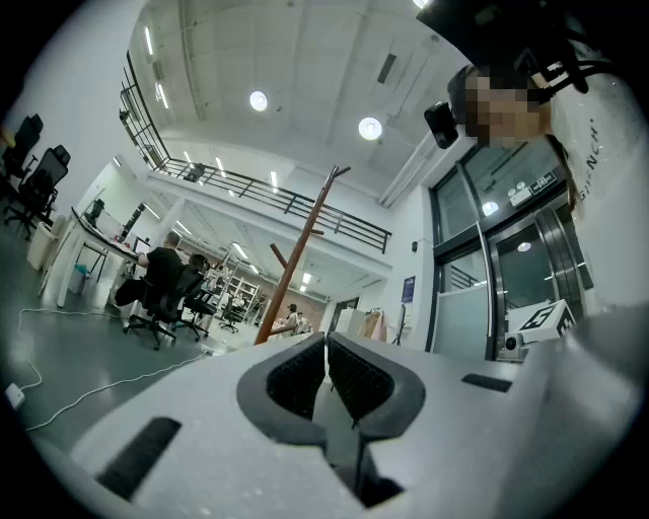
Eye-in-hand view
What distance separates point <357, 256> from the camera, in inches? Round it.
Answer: The depth is 130 in.
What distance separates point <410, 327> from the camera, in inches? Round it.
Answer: The depth is 80 in.
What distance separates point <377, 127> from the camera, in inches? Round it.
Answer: The depth is 108 in.
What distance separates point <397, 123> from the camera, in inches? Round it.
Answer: The depth is 103 in.
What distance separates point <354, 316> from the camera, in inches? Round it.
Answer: The depth is 131 in.
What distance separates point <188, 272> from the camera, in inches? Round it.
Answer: The depth is 54 in.
